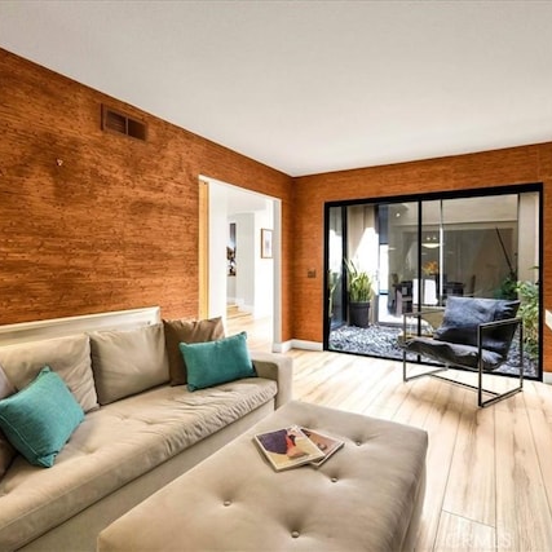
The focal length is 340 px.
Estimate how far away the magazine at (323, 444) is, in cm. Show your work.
Edge pixels: (301, 428), (343, 446)
True size ≈ 20.4 cm
Size in the image = sqrt((343 - 301)^2 + (446 - 428)^2) = 46 px
Distance = focal length * true size / size in the image = 340 * 20.4 / 46 = 150.8 cm
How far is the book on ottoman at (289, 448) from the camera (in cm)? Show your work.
Edge pixels: (253, 438), (324, 456)
True size ≈ 31.7 cm
Size in the image = sqrt((324 - 253)^2 + (456 - 438)^2) = 73 px
Distance = focal length * true size / size in the image = 340 * 31.7 / 73 = 147.6 cm
